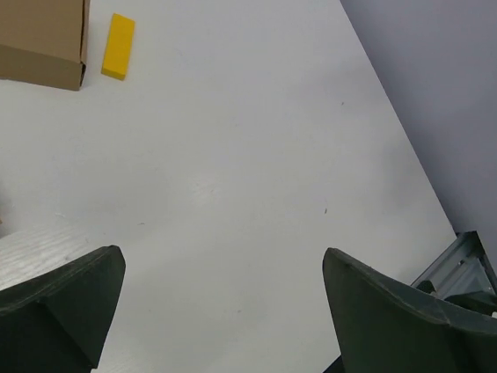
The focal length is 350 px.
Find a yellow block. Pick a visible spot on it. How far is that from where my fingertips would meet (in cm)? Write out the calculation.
Where the fingertips would meet: pixel (221, 251), depth ≈ 15.0 cm
Yellow block: pixel (120, 39), depth ≈ 44.5 cm
Ahead = object depth − fingertip depth = 44.5 − 15.0 = 29.5 cm
Right of the fingertips ≈ -14.2 cm
Down from the fingertips ≈ -24.5 cm
Total distance = √(ahead² + right² + down²) = √(29.5² + (-14.2)² + (-24.5)²) = 40.9 cm
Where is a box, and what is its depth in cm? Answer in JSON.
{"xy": [32, 41], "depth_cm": 35.5}
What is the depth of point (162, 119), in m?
0.464
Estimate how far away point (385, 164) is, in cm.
66.9
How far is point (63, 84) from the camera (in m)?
0.402
